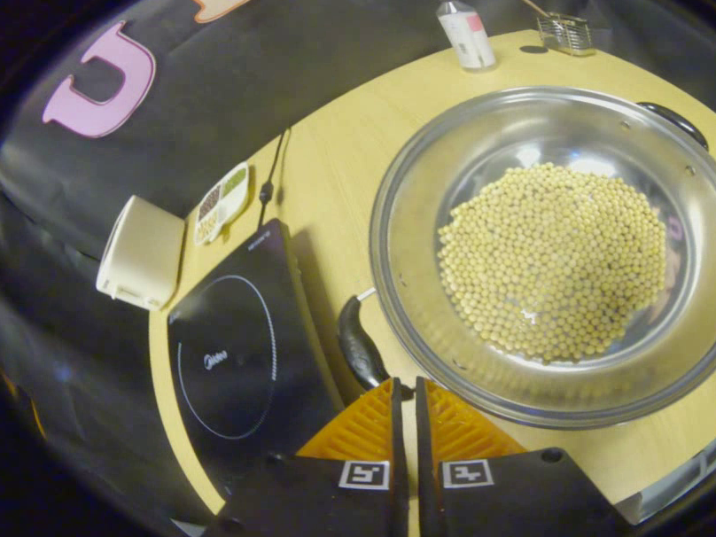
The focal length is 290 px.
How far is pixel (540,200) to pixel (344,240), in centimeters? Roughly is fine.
Straight line: 21 centimeters.
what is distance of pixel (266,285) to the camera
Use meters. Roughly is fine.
Estimated at 0.28 meters.
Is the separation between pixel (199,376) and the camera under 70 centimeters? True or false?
true
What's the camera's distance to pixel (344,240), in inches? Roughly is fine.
13 inches.
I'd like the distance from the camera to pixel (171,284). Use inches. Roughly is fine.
Roughly 20 inches.
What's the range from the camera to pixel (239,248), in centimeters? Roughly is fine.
Depth: 33 centimeters.
